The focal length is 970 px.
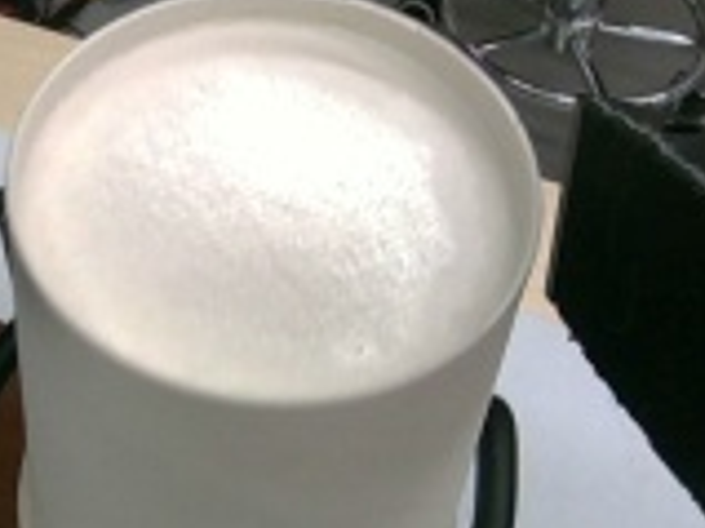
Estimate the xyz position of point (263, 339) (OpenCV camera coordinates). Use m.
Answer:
(-0.008, 0.007, 0.086)

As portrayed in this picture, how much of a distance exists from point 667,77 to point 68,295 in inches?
53.70

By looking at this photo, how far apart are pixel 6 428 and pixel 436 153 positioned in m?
0.203

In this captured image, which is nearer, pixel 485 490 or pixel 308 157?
pixel 308 157

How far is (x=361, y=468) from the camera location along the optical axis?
92 millimetres

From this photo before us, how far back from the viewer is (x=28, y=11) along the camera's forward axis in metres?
1.306

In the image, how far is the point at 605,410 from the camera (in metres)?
0.320

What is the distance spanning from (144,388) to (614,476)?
24.8cm

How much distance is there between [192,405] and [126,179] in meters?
0.025

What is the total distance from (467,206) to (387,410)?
26 millimetres

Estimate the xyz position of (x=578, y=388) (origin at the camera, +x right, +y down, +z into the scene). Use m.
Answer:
(0.069, 0.039, 0.323)

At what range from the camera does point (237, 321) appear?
86mm

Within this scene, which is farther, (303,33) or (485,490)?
(485,490)

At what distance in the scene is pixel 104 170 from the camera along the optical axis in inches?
3.73

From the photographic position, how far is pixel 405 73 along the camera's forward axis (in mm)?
121

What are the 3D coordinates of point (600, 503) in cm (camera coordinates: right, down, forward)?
(7.0, 6.9, 30.1)

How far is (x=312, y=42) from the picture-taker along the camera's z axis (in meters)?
0.121

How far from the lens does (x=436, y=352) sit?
87 millimetres

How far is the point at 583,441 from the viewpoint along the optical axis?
312mm
